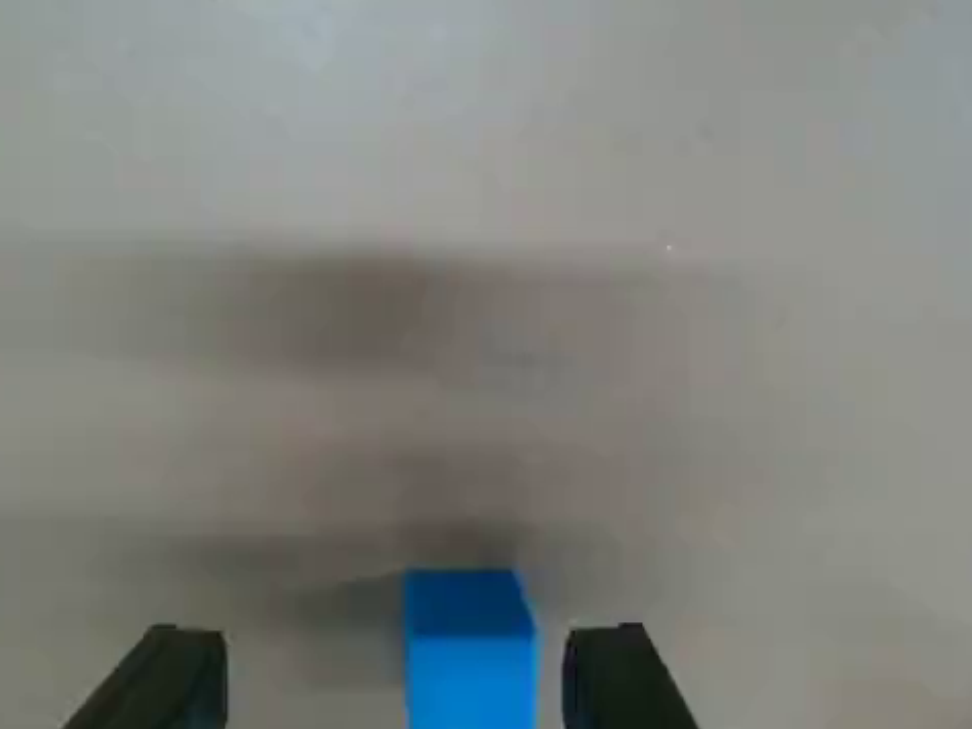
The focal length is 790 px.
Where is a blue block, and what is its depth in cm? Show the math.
Position in the image: (471, 658)
Edge pixels: (405, 658), (540, 653)
Apparent size = sqrt((540 - 405)^2 + (658 - 653)^2) = 135 px
Real size ≈ 3.6 cm
Distance = focal length * real size / apparent size = 790 * 3.6 / 135 = 21.1 cm
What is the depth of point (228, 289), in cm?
20.9
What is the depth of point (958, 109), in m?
0.215
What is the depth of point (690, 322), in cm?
22.5
